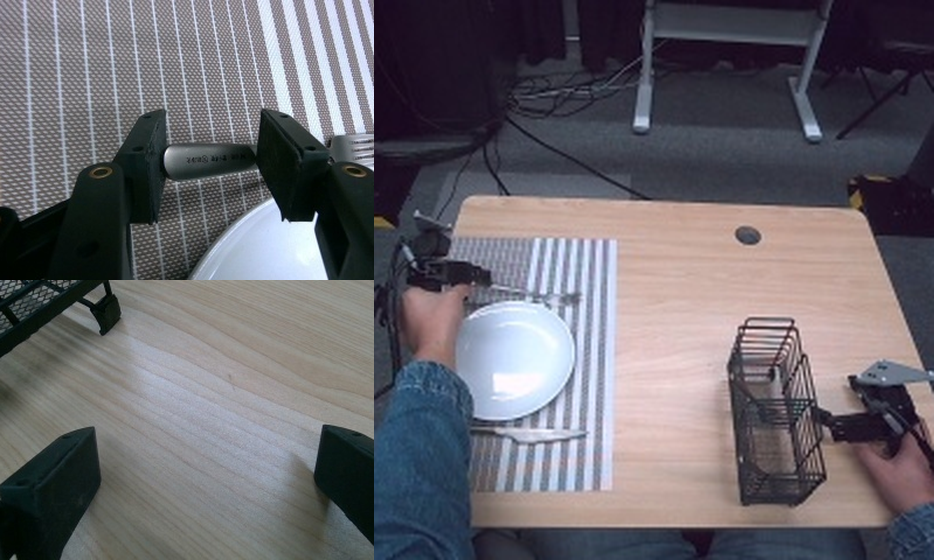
How far would I have to move to get from the striped placemat at column 126, row 57 to the silver fork at column 208, row 160 in a straight line (centimeters)? Answer in a sentence. -> The vector from the striped placemat at column 126, row 57 to the silver fork at column 208, row 160 has a length of 7.6 centimetres.
I want to know how far the white plate at column 261, row 250 is from the camera. In centimeters, please. Answer in a sentence. -> The scene depth at the white plate at column 261, row 250 is 13.4 centimetres.
What is the depth value of the striped placemat at column 126, row 57 (centimeters)? Answer in a sentence. -> The z-distance from the camera to the striped placemat at column 126, row 57 is 13.9 centimetres.
Work out which of the silver fork at column 208, row 160 and the spot at pixel column 325, row 12 is closer to the camera. Answer in a sentence. -> For the silver fork at column 208, row 160 versus the spot at pixel column 325, row 12, closer to the camera is the silver fork at column 208, row 160.
Depth check: which is nearer the camera, the spot at pixel column 103, row 127 or the spot at pixel column 262, row 76? Answer in a sentence. -> Between the spot at pixel column 103, row 127 and the spot at pixel column 262, row 76, the lens is nearest to the spot at pixel column 103, row 127.
